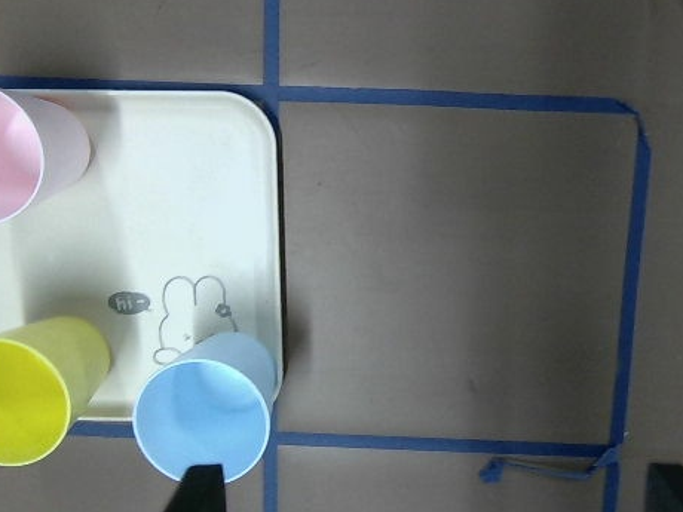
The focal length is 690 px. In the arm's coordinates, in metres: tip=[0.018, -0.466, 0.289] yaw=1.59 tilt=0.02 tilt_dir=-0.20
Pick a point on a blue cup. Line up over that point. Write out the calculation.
Blue cup: pixel (204, 407)
Where the gripper would land: (412, 259)
Error right in the picture ≈ -0.139 m
Error up in the picture ≈ -0.092 m
Picture right, in the arm's axes = (cos(yaw), sin(yaw)) = (cos(1.59), sin(1.59)) = (-0.019, 1.000)
Picture up, in the arm's axes = (-sin(yaw), cos(yaw)) = (-1.000, -0.019)
Move = error right · picture right + error up · picture up = -0.139 · (-0.019, 1.000) + (-0.092) · (-1.000, -0.019) = (0.095, -0.137) m
Goal = tip + move = (0.018, -0.466) + (0.095, -0.137) = (0.113, -0.603) m
Distance to move = √(0.095² + (-0.137)²) = 0.167 m
Already lined up (within 0.02 m)? 0.167 ≥ 0.02, so no
